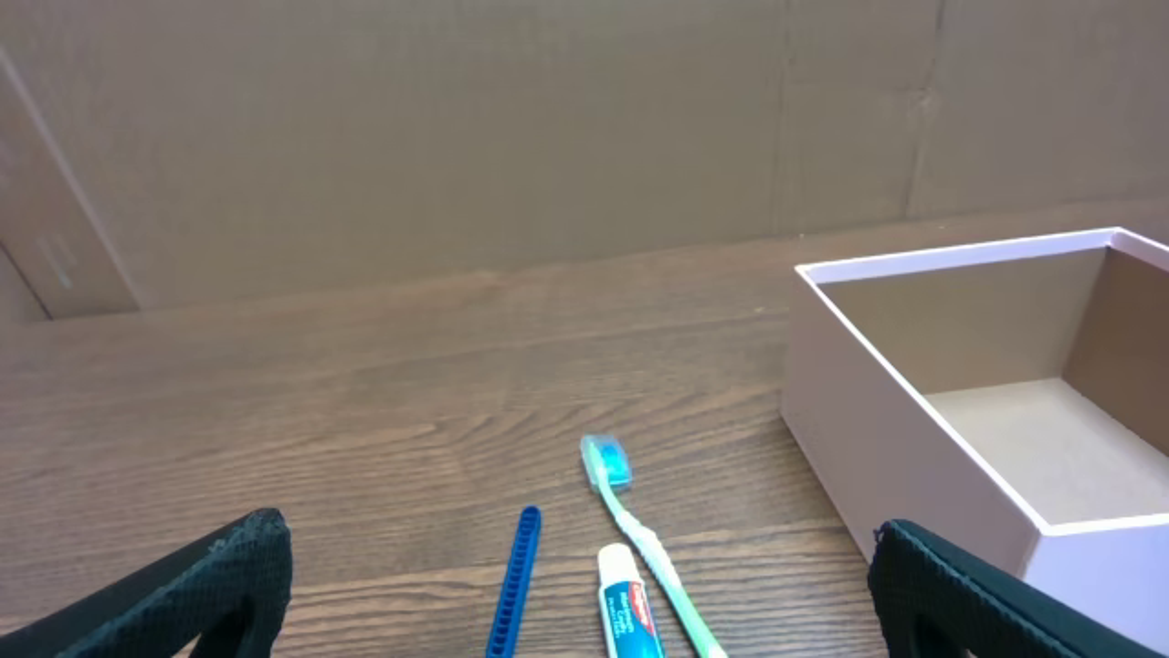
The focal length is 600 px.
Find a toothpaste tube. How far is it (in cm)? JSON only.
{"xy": [631, 631], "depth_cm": 23.6}
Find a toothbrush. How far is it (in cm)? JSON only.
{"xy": [607, 465], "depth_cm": 33.0}
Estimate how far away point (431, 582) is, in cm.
29.0
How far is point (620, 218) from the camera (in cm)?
59.5
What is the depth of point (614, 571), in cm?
26.3
